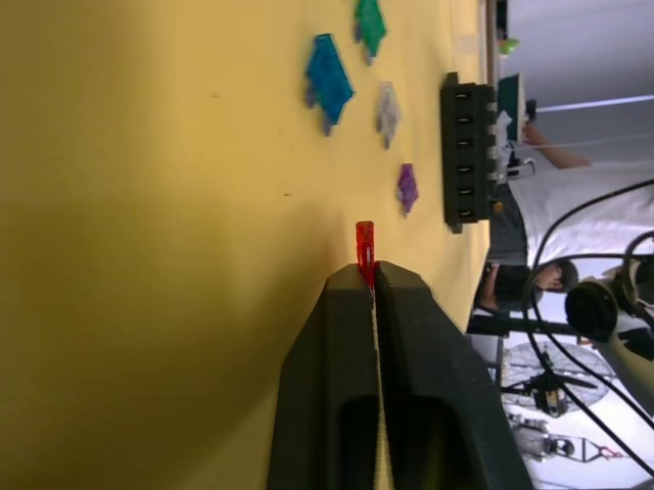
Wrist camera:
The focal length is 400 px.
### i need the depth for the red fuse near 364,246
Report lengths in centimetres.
9.9 cm

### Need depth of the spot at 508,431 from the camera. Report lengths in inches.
2.1 in

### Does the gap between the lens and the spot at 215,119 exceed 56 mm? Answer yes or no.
yes

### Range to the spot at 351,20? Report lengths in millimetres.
129 mm

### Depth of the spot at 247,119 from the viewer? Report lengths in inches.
3.1 in

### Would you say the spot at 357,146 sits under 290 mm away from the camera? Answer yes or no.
yes

